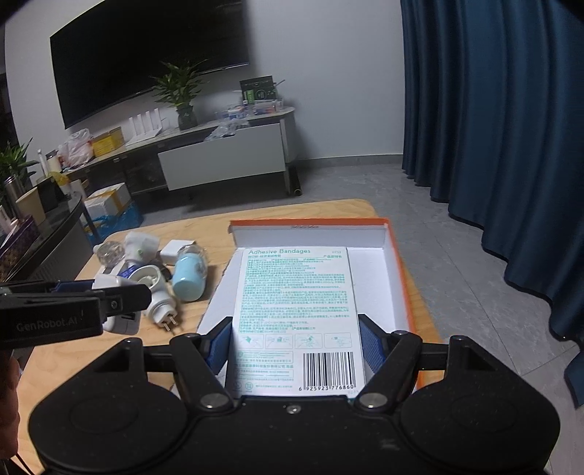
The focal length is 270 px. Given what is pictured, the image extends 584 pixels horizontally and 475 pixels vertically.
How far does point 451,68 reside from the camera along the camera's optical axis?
0.820m

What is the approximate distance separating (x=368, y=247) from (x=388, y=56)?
156.5cm

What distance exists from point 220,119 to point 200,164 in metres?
0.329

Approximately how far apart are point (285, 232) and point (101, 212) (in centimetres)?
126.3

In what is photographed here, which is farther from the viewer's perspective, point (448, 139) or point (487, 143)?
point (448, 139)

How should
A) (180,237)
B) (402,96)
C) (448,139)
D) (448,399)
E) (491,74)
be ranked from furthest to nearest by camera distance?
1. (402,96)
2. (448,139)
3. (491,74)
4. (180,237)
5. (448,399)

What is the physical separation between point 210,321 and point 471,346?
0.926 feet

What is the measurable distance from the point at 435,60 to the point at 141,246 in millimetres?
1445

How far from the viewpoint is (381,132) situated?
1571 millimetres

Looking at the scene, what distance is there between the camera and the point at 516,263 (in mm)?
685

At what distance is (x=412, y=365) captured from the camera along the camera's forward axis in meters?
0.072

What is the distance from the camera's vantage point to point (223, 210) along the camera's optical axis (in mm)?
1420

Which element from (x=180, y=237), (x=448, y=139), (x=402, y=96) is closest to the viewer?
(x=180, y=237)

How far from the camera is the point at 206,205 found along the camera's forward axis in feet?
4.913

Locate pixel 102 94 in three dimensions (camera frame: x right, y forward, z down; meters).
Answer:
(-1.263, 1.213, -1.082)

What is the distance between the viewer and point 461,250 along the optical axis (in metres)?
0.931

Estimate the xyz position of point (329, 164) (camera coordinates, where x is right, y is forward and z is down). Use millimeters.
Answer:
(238, 1717, -623)

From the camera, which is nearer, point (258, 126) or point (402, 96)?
point (258, 126)

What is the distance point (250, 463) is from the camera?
0.127 feet

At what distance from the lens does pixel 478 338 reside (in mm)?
621

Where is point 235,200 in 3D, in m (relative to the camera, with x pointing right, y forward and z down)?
(-0.327, 1.493, -0.326)

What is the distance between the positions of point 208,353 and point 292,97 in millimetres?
1691

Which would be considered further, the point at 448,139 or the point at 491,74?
the point at 448,139
